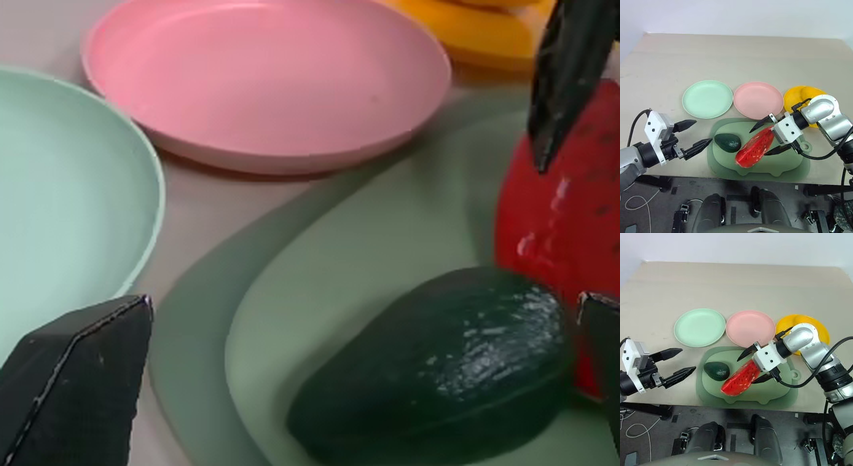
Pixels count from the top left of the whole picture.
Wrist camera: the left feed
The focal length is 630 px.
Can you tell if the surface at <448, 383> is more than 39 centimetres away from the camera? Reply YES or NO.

NO

